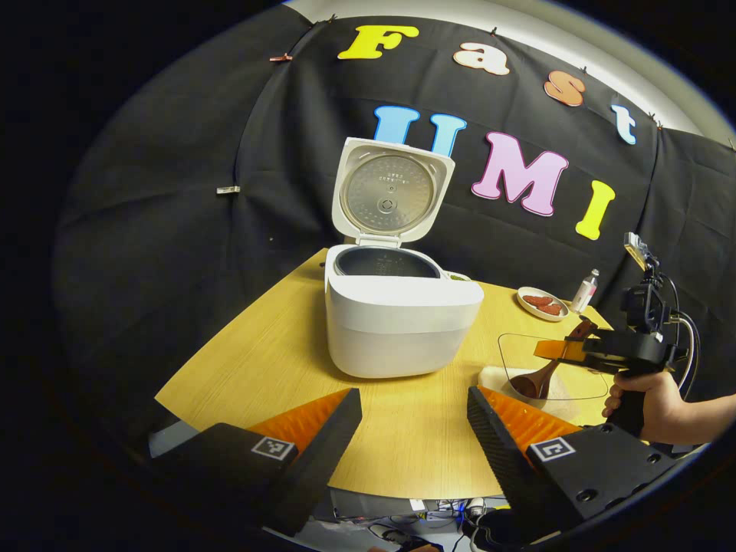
Query: How far from the camera would you say the surface at column 266, row 149 is (millimeters)? Return JSON.
Result: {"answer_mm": 773}
Query: I wonder if the surface at column 290, row 126 is further away from the camera than the surface at column 532, row 314. Return JSON.
Result: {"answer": true}
Query: how far away is the surface at column 576, row 254 from the surface at column 532, row 314
Report lengths in millimeters. Return JSON.
Result: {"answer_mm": 453}
Query: Work out how far the surface at column 289, row 118 is from the surface at column 448, row 349. Report lengths in millimeters. Return JSON.
Result: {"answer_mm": 1003}
Query: distance camera the surface at column 448, row 349
Report lengths in millimeters. Return JSON.
Result: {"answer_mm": 351}
Query: is the surface at column 289, row 118 more distant from the lens than the surface at column 408, row 299
Return JSON.
Result: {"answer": true}
